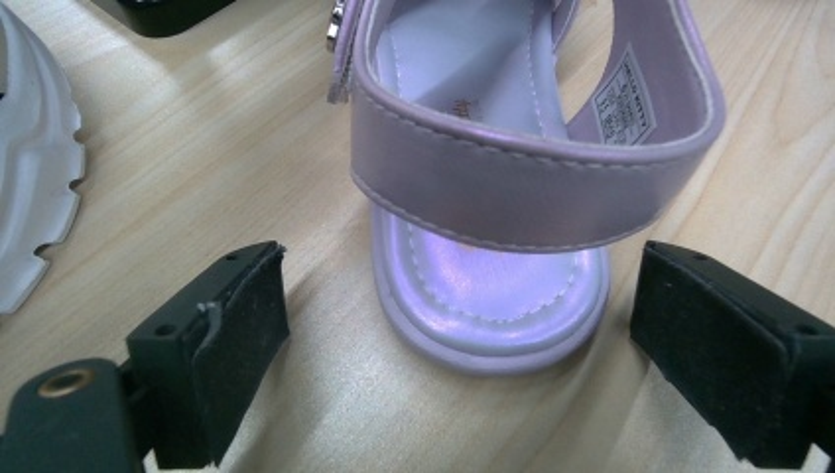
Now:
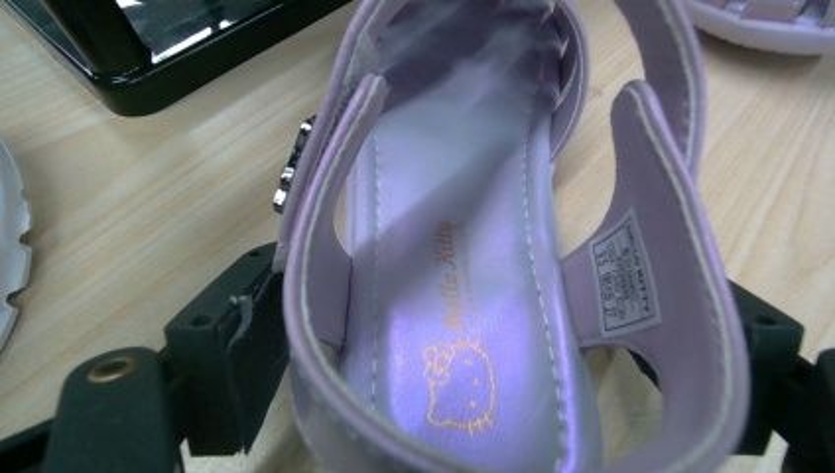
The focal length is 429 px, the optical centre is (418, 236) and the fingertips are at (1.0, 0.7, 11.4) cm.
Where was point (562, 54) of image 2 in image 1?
out of view
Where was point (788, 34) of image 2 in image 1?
out of view
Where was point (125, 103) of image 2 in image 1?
[150, 24]
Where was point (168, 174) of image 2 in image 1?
[199, 84]
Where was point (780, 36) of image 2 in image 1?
out of view
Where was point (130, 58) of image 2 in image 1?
out of view
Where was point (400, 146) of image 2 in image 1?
[415, 45]
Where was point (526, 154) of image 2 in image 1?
[530, 47]
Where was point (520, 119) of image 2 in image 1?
[523, 18]
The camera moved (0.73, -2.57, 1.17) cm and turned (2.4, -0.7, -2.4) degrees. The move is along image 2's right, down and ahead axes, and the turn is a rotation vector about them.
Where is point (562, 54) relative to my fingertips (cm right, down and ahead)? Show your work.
Same point in image 1: out of view, so can't triangulate
Depth: about 11.8 cm
Right of the camera = (x - centre x) * depth / focal length = (562 - 418) * 11.8 / 429 = 4.0 cm
Down from the camera = (y - centre y) * depth / focal length = (54 - 236) * 11.8 / 429 = -5.0 cm
From the fingertips = (right, down, depth) - fingertips = (4.0, -5.0, 11.8) - (1.0, 0.7, 11.4) = (3.0, -5.7, 0.4) cm
Between the fingers? no
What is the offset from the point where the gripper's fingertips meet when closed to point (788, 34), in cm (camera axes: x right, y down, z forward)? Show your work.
Same point in image 1: out of view, so can't triangulate
Depth: about 14.4 cm
Right of the camera: about 12.6 cm
Down from the camera: about -6.9 cm
From the fingertips = (right, down, depth) - fingertips = (12.6, -6.9, 14.4) - (1.0, 0.7, 11.4) = (11.6, -7.6, 3.0) cm
Between the fingers? no
